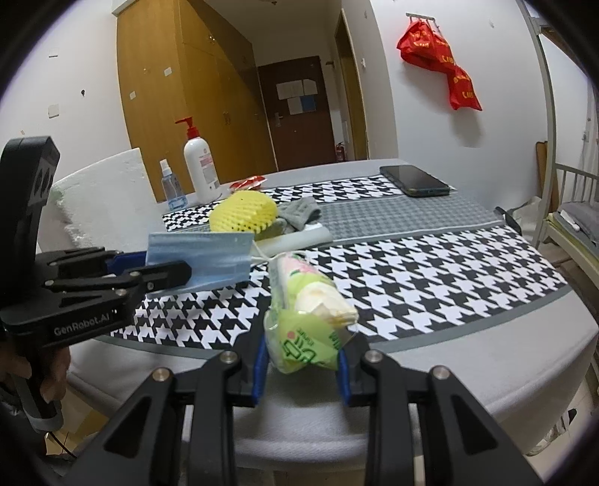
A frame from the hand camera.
what depth is the small spray bottle at column 170, row 187 at
In millimeters, please. Return JSON.
Answer:
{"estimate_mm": 474}
How do the green tissue pack at column 303, row 307 and the grey glove at column 301, row 211 compare, which is closer to the camera? Return JSON.
Answer:
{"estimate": "green tissue pack"}
If I'm looking through this camera, how far away is pixel column 477, row 172 in millimeters? Return JSON.
Answer:
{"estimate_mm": 1138}
How far does the camera sit from pixel column 307, row 252 in millimeters? Return JSON.
Answer:
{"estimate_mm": 226}
Relative to the camera, is pixel column 152, row 150 nearer than pixel column 360, row 128? Return JSON.
Answer:
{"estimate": true}
Is the camera more than 2100 millimetres away from pixel column 418, row 143? Return JSON.
Answer:
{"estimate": false}
Roughly how far is the small spray bottle at column 170, row 187 from pixel column 360, row 128 in the actual scene in millimeters? Return JSON.
Answer:
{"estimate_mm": 2536}
Not the pixel distance, the real one: how far is the grey glove at column 301, row 211 from the green tissue pack at column 303, row 307 in millimeters? Return JSON.
Answer:
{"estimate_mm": 201}
